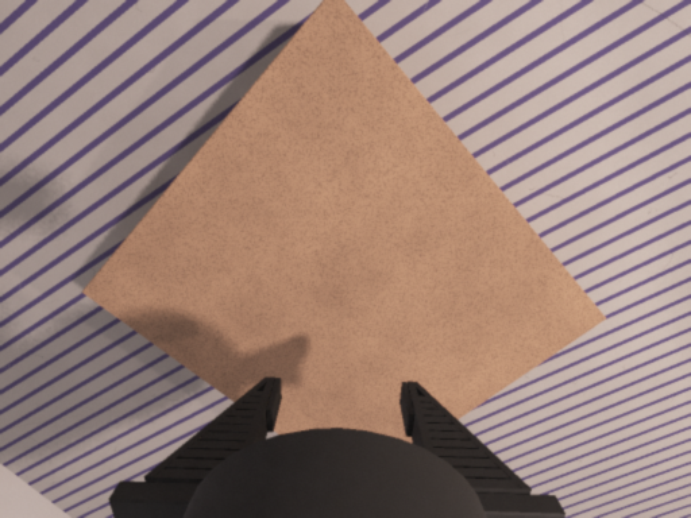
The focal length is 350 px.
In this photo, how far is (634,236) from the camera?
25.5 centimetres

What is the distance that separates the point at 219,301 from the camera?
0.701ft

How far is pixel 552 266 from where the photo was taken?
0.672ft

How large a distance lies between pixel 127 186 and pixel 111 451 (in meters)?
0.26

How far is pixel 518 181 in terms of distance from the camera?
24.1 centimetres

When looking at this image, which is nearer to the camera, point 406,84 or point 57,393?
point 406,84

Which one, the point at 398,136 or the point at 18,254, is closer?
the point at 398,136

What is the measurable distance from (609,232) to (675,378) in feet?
0.52

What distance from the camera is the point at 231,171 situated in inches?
7.33

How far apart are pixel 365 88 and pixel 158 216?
0.429 feet

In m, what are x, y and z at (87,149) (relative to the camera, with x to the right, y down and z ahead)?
(-0.173, -0.074, 0.234)

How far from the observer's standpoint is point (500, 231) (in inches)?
7.77

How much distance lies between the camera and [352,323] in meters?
0.22

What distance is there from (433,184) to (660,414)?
0.32 meters

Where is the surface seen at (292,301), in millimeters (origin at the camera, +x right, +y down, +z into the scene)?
(-33, 26, 214)

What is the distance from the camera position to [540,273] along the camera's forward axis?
0.21 metres

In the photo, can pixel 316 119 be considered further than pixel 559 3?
No
